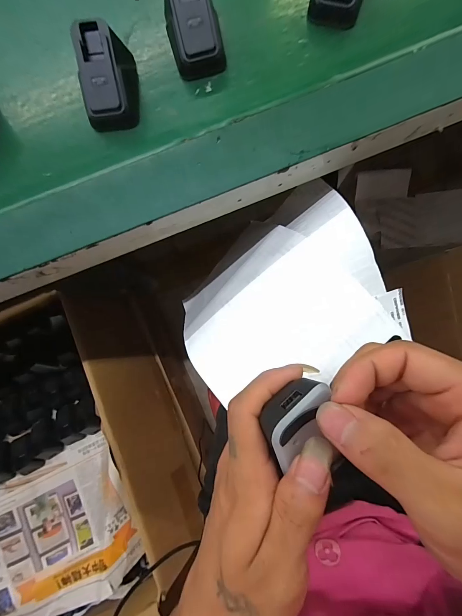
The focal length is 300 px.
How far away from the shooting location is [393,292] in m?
0.284

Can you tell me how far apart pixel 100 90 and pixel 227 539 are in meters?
0.320

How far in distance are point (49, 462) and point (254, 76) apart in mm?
687

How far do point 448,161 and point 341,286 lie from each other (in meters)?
0.944

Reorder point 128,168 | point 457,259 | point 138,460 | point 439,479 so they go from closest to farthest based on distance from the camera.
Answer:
point 439,479
point 128,168
point 457,259
point 138,460

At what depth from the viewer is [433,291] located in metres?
0.602

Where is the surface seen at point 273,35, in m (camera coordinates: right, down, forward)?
(0.037, -0.238, 0.259)

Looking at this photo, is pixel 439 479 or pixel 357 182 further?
pixel 357 182

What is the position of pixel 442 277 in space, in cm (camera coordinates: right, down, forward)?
(41.4, -5.9, 58.0)

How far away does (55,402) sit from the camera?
572mm

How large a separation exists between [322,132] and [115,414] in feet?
1.970

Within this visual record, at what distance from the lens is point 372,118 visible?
0.803ft

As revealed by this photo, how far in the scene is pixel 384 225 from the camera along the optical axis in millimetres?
976

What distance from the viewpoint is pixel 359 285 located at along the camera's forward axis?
10.75 inches

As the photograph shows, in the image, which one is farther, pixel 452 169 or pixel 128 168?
pixel 452 169

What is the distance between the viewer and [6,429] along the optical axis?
559mm

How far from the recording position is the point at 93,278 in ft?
2.089

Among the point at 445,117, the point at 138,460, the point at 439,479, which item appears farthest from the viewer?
the point at 138,460

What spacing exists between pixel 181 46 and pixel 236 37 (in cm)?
5.6

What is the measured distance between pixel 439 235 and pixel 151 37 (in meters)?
1.011

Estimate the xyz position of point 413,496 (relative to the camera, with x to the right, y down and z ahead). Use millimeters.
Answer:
(72, 75, 117)

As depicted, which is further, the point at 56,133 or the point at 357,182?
the point at 357,182

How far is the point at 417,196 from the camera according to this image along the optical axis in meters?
0.953
